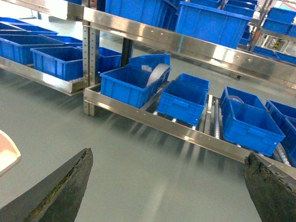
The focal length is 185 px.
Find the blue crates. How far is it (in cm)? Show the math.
Location: (183, 102)
Edges: (162, 93), (203, 110)
Span in the image = sqrt((203 - 162)**2 + (110 - 93)**2) = 44 px
Real span ~ 30.2 cm
Depth = focal length * real span / span in the image = 185 * 30.2 / 44 = 127.0 cm
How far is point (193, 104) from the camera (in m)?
1.243
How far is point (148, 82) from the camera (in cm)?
162.3
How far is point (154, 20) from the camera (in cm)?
102.6
